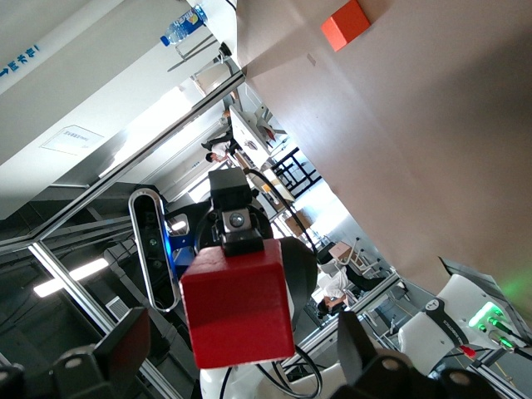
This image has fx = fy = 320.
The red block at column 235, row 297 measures 5.8 centimeters across.
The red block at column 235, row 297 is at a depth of 18.2 centimeters.
